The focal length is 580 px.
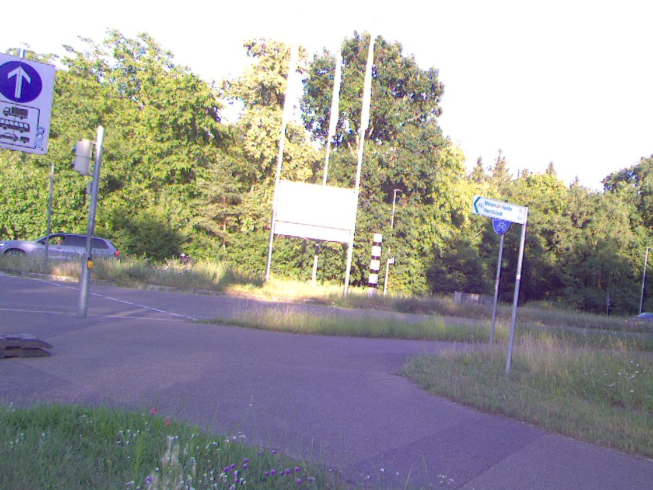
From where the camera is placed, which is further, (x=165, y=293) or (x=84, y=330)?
(x=165, y=293)

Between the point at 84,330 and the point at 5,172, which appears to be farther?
the point at 5,172

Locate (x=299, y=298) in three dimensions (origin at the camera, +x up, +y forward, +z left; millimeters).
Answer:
(-1992, 22591, 997)

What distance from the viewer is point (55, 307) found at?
13426 millimetres

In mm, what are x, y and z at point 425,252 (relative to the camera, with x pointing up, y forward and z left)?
(-640, 52515, -9155)

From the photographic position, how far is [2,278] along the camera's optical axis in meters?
18.8

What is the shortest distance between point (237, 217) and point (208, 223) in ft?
12.8

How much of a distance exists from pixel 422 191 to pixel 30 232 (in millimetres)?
30159

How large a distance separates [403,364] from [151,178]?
44173mm

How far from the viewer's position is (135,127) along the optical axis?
183ft

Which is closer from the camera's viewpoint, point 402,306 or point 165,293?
point 165,293

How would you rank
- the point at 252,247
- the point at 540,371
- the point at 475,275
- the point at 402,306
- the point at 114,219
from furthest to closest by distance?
the point at 475,275, the point at 252,247, the point at 114,219, the point at 402,306, the point at 540,371

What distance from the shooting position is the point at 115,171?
1754 inches

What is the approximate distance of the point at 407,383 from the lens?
7.62 m

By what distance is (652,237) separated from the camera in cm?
6686

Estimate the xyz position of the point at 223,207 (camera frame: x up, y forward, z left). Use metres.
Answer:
(2.77, 47.20, 7.82)

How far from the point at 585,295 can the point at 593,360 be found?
175ft

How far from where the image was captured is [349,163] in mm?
46249

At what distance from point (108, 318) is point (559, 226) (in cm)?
5764

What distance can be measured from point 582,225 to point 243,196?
39.5 meters

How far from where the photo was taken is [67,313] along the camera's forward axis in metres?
12.7

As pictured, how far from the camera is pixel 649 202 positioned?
6571cm

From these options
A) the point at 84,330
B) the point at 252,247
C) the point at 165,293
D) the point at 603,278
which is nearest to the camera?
the point at 84,330
